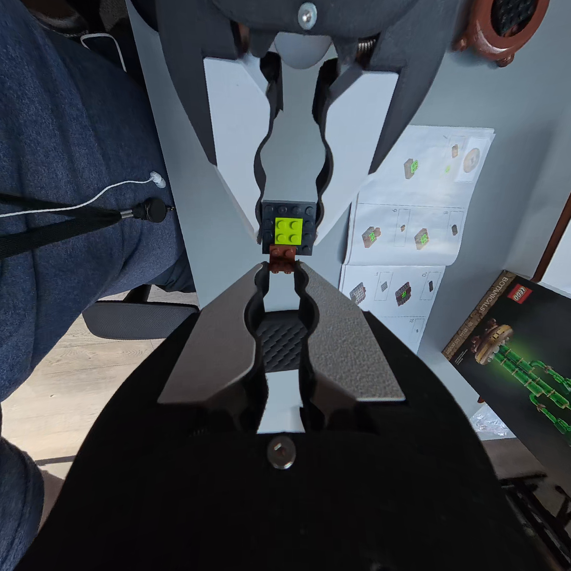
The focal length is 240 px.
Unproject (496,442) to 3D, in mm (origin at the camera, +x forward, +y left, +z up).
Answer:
(2034, -1794, -1332)

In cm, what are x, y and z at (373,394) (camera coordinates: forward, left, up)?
(6.5, -2.4, -3.0)

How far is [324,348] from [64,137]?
30.6 cm

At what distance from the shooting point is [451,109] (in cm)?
30.2

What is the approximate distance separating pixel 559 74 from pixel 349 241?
0.313 m

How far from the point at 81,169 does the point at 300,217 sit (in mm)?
243

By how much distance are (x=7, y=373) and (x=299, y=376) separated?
0.283 m

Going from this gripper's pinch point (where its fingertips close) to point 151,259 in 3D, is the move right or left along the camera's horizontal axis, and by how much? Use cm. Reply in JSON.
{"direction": "left", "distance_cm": 20.2}

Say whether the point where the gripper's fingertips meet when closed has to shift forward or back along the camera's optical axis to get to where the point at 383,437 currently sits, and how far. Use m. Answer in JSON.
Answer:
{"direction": "back", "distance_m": 0.098}

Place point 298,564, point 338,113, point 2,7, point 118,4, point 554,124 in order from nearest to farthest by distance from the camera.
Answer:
point 298,564 → point 338,113 → point 2,7 → point 554,124 → point 118,4

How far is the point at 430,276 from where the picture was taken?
405 mm

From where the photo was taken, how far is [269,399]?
515mm

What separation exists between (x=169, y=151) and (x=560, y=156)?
531mm

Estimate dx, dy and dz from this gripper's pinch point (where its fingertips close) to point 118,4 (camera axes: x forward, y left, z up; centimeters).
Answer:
(60.1, 52.3, 87.0)

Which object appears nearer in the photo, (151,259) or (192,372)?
(192,372)

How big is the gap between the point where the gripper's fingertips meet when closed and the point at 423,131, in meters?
0.304

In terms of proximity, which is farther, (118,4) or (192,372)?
(118,4)

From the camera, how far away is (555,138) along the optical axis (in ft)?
1.061

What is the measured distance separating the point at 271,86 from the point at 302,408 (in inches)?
21.55

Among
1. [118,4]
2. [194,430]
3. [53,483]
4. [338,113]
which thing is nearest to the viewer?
[194,430]

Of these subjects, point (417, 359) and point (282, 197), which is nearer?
point (417, 359)

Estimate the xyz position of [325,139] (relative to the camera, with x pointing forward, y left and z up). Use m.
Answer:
(0.106, -0.018, 0.065)

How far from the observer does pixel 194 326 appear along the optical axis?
8.8 centimetres

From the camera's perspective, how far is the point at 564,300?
320 mm

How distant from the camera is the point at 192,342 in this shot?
8.1 centimetres

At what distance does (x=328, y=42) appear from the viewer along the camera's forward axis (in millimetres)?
98

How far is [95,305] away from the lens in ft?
1.614
